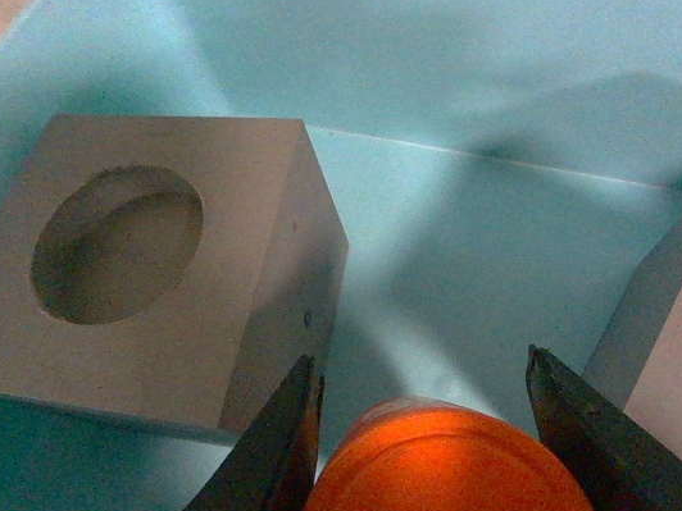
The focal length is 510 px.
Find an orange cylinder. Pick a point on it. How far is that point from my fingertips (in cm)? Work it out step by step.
Where the fingertips would meet: pixel (399, 364), depth ≈ 10.0 cm
Orange cylinder: pixel (449, 480), depth ≈ 6.9 cm
Ahead = object depth - fingertip depth = 6.9 - 10.0 = -3.1 cm
Right of the fingertips ≈ 0.4 cm
Down from the fingertips ≈ 0.9 cm
Total distance = √(ahead² + right² + down²) = √((-3.1)² + 0.4² + 0.9²) = 3.3 cm
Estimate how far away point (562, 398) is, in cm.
8.2
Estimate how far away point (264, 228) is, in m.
0.139
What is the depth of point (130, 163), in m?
0.159
